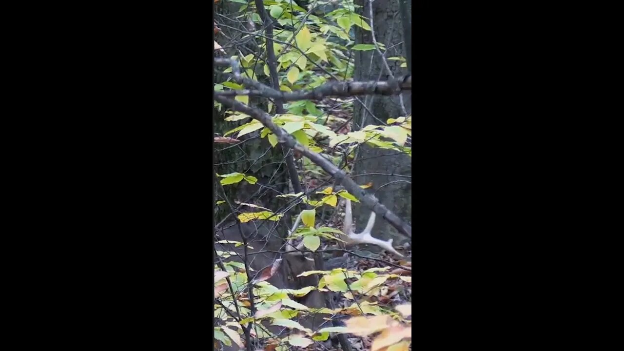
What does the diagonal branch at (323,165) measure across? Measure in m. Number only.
0.03
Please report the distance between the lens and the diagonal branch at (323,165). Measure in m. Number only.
1.92
